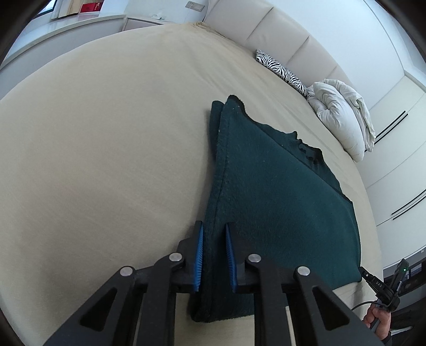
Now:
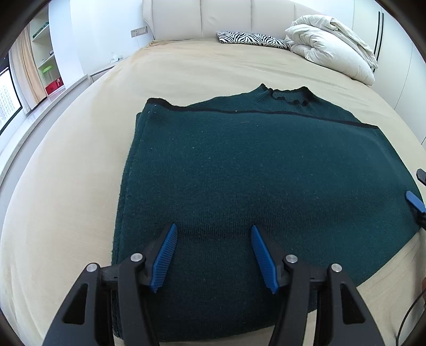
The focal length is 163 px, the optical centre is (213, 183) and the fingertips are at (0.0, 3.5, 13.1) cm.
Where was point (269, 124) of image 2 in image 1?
[300, 170]
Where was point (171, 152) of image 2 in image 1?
[250, 158]
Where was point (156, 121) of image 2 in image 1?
[236, 121]
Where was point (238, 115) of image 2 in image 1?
[285, 151]
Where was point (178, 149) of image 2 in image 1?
[254, 159]
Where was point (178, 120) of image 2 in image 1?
[250, 129]
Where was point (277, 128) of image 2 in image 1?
[303, 175]
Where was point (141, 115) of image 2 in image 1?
[225, 107]
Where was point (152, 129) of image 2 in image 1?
[234, 126]
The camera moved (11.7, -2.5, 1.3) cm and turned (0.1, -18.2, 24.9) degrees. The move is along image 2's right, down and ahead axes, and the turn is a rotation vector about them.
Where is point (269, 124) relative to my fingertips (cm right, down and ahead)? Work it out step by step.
Match in image 1: (300, 170)
Lens distortion: too large to triangulate
Estimated depth ≈ 16.9 cm
Right of the camera ≈ 6.4 cm
Down from the camera ≈ -6.6 cm
From the fingertips = (right, down, depth) − fingertips = (6.4, -6.6, 16.9) − (0.0, 3.5, 13.1) = (6.4, -10.1, 3.8) cm
Between the fingers? no
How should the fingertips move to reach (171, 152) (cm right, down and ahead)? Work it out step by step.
Match in image 1: (250, 158)
Lens distortion: small
Corrected for the turn = (250, 158) rotated by (-0.1, 18.2, -24.9) degrees = (292, 128)
Disparity in x = 292 − 171 = 121 px
Pixels from centre = 292 − 213 = 79 px
Depth = (focal length × move right − pixels from centre × move ahead) ÷ disparity = (163 × 11.7 − 79 × 1.3) ÷ 121 = (1907.1 − 102.7) ÷ 121 = 1804.4 ÷ 121 = 14.9 cm
Right of the camera = (x − centre x) × depth ÷ focal length = (171 − 213) × 14.9 ÷ 163 = -3.8 cm
Down from the camera = (y − centre y) × depth ÷ focal length = (152 − 183) × 14.9 ÷ 163 = -2.8 cm
From the fingertips = (right, down, depth) − fingertips = (-3.8, -2.8, 14.9) − (0.0, 3.5, 13.1) = (-3.8, -6.3, 1.8) cm
Between the fingers? no
